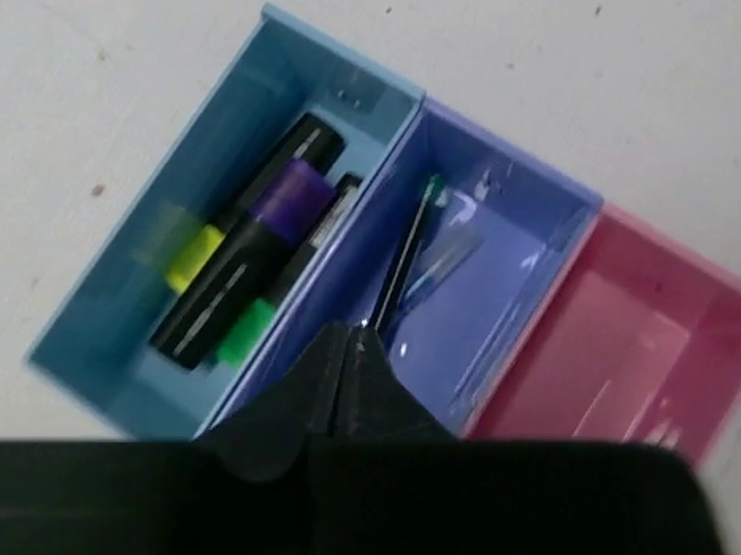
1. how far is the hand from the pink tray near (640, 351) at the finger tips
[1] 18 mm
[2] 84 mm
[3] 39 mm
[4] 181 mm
[4]
